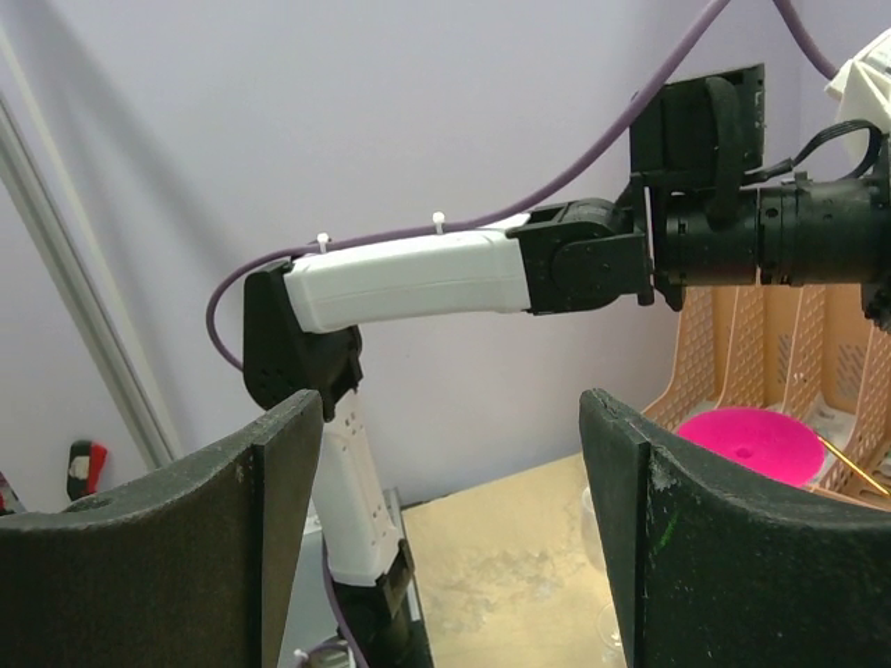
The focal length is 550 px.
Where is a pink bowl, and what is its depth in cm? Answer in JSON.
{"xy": [766, 441], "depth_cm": 29.9}
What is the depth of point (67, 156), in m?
0.685
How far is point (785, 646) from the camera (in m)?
0.063
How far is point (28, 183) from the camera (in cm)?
61.7
